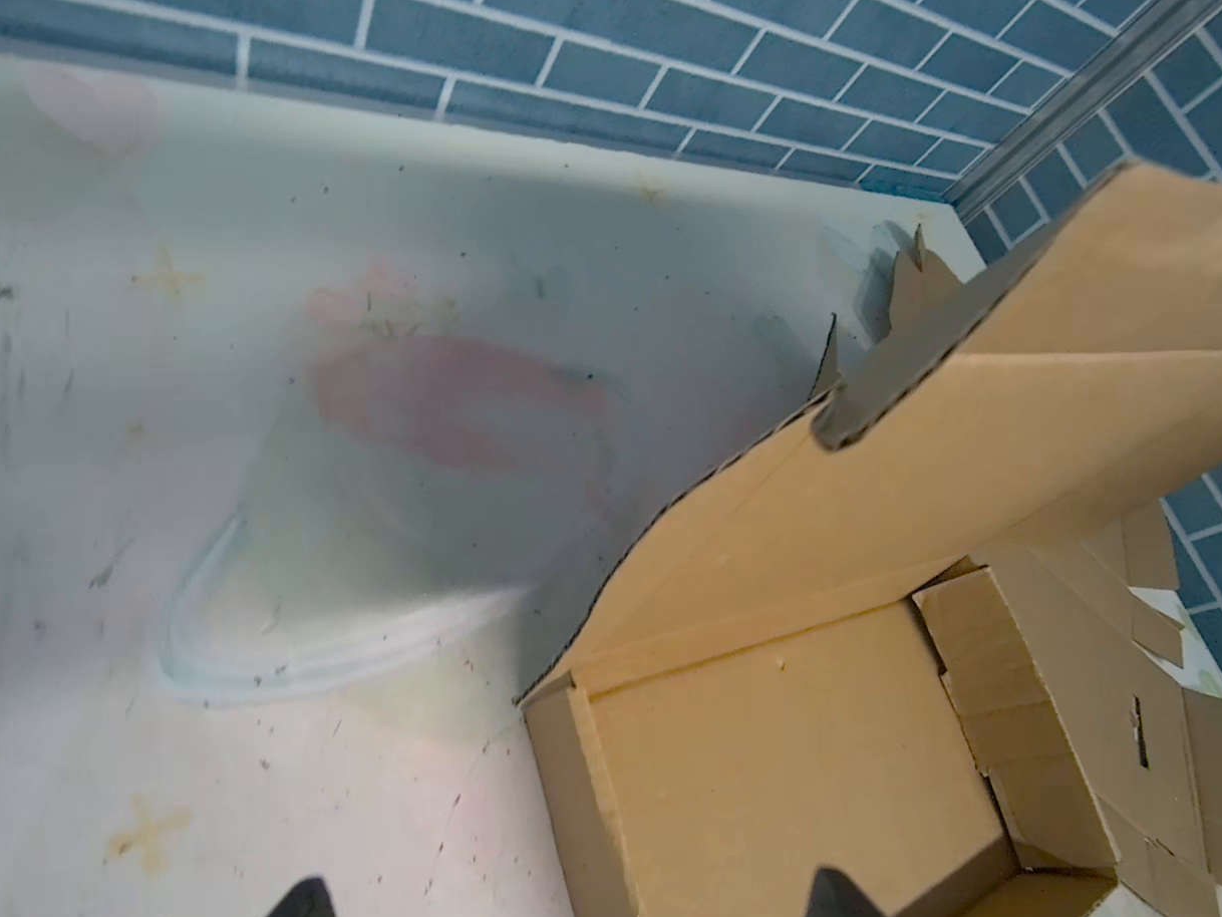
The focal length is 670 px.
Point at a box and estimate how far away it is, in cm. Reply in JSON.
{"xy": [855, 679], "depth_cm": 39.9}
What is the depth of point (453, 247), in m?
0.392
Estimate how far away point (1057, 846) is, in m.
0.379
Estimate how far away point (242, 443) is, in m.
0.293
